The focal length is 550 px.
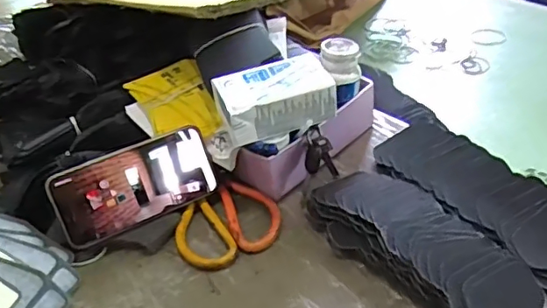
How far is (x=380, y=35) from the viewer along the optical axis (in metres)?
0.903

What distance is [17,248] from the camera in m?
0.506

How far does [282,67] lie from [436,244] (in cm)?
22.3

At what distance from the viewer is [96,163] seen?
0.529 meters

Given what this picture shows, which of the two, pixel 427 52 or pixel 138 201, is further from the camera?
pixel 427 52

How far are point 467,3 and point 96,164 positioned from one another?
672 millimetres

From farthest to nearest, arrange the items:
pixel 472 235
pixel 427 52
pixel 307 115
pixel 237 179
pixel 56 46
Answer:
pixel 427 52 → pixel 56 46 → pixel 237 179 → pixel 307 115 → pixel 472 235

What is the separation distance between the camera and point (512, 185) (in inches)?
19.46

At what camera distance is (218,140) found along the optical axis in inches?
22.36

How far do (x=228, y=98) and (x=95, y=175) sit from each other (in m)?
0.149

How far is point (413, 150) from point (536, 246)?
156mm

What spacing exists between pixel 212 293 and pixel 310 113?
0.192 metres

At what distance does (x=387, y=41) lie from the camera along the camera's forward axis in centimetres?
88.1

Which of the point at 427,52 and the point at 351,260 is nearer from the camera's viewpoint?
the point at 351,260

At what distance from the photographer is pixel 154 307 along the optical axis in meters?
0.496

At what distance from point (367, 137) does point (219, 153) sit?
175mm

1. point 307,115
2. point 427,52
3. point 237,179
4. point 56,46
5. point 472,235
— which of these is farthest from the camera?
point 427,52

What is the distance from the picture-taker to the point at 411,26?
89.5 cm

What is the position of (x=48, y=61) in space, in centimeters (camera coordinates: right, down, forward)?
(-27.5, -11.3, 67.5)

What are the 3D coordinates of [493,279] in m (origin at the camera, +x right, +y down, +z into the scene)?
(0.175, 0.100, 0.439)

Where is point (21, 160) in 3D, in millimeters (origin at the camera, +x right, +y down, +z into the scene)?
(-260, 7, 570)

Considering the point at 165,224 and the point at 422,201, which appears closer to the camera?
the point at 422,201

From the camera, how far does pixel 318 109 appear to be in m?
0.531
